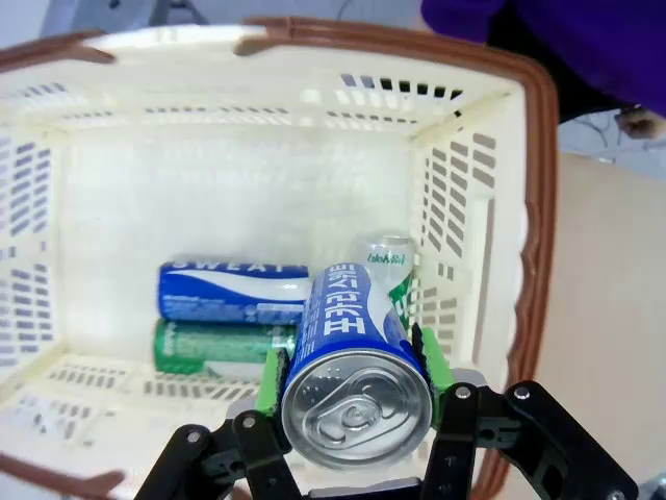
Please tell me whether the green can seen at x=218, y=345 or the Shopping basket seen at x=537, y=209 is farther from the camera.
Answer:
green can
What is the depth value of pixel x=214, y=373, in centimeters? Digits only.
Answer:
31.1
how far away is pixel x=187, y=211 from the camera in this shot
Answer in centimeters. Digits only.
Answer:
33.6
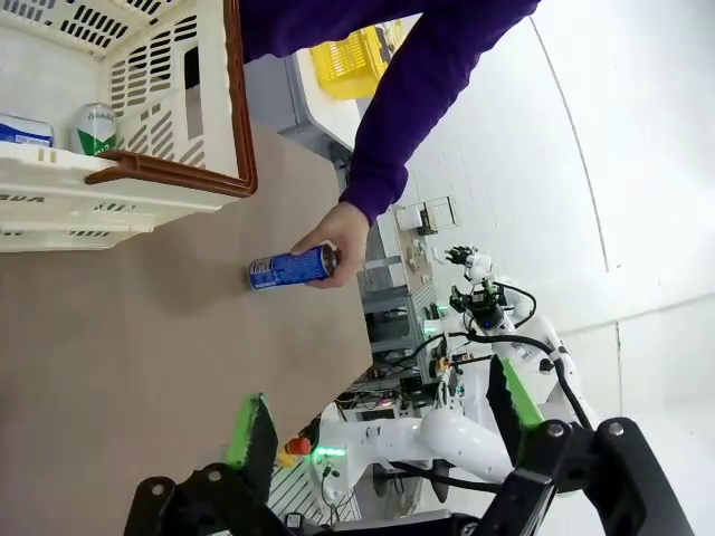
Please tell me whether the green can seen at x=97, y=125 or pixel x=31, y=344 is farther from the camera.
Answer:
green can seen at x=97, y=125
What is the depth value of pixel x=344, y=460, in centimeters? Digits only.
Answer:
94.2
how far away is pixel x=382, y=381 from the camera in this shot
Answer in centimeters. Digits only.
Answer:
291.0
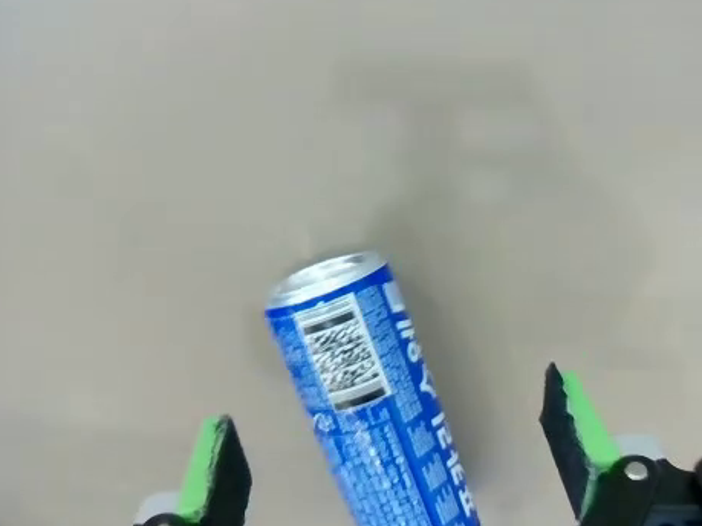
Please tell me whether the can seen at x=373, y=410 or pixel x=380, y=178 is farther from the camera.
Answer:
pixel x=380, y=178
What is the depth value of pixel x=690, y=194, in centimeters? Digits only.
Answer:
20.6
how far away is pixel x=329, y=502 from the camera in this shot
Answer in centimeters. Digits only.
Answer:
25.9
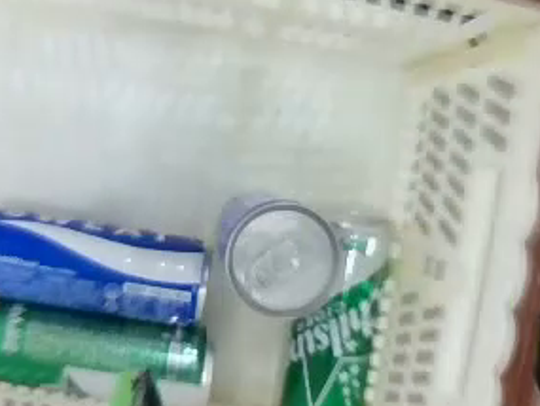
Please tell me whether pixel x=506, y=192 or pixel x=313, y=357 is farther from the camera.
Answer:
pixel x=313, y=357
What is the depth value of pixel x=264, y=215, in centimeters? Digits only.
Answer:
37.8
how far away is the blue can seen at x=88, y=258 from the camera in this shot
Answer in centimeters. Digits only.
Answer:
36.8
